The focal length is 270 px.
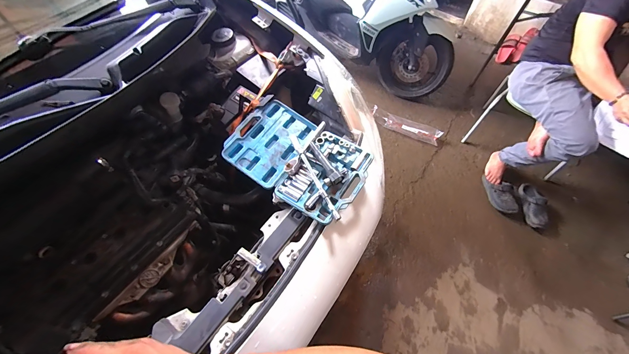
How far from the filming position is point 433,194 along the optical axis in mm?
1646

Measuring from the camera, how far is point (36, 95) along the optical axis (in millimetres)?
612

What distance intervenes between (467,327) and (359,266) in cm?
55.1

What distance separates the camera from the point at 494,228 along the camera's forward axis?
1536 millimetres

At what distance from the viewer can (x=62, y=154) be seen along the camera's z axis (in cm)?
66.9

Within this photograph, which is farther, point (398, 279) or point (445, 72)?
point (445, 72)

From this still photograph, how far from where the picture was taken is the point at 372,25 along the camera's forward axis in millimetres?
1694

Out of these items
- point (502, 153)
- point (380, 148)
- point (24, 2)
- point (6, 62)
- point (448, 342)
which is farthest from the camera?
point (24, 2)

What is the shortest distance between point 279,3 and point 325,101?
1.54m

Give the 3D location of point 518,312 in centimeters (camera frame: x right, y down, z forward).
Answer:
(97.3, 64.5, 129.7)

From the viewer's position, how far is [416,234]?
150.8 cm

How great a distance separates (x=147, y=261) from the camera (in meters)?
0.73

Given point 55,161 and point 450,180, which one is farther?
point 450,180

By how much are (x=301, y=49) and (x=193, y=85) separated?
1.275ft

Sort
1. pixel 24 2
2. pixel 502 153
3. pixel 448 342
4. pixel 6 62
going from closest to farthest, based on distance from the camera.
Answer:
1. pixel 6 62
2. pixel 448 342
3. pixel 502 153
4. pixel 24 2

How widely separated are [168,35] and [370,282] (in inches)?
51.13

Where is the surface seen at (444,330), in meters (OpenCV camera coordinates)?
(0.598, 0.710, 1.258)

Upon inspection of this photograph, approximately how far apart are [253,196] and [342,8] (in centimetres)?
164.1

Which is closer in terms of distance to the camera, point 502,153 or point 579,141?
point 579,141

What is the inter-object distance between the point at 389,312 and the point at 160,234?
1.07m

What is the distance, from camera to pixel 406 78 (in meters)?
1.94

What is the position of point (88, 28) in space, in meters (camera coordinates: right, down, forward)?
(-0.598, -0.391, 0.720)

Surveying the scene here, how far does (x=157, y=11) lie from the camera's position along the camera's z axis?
0.84 metres
